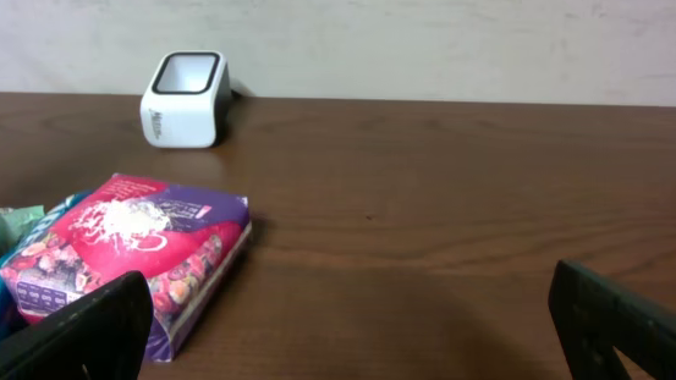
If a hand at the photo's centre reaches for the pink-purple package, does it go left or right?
left

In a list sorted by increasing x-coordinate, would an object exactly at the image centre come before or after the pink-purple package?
after

